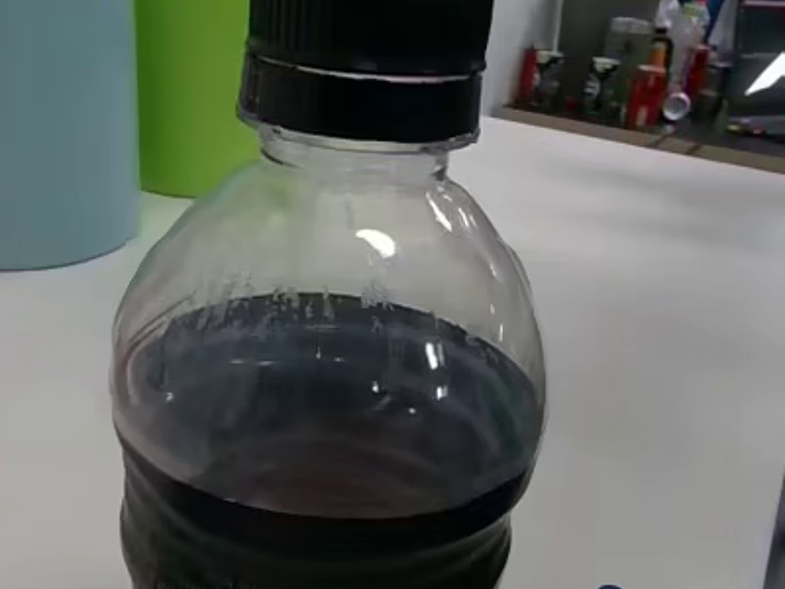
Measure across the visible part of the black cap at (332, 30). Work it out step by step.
Actual span ≈ 2.9 cm
Opposite edges: (249, 23), (485, 44)
Span in pixels = √((485 − 249)² + (44 − 23)²) = 237 px
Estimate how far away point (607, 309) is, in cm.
44.6
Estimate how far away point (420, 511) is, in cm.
10.0
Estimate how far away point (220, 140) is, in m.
0.545
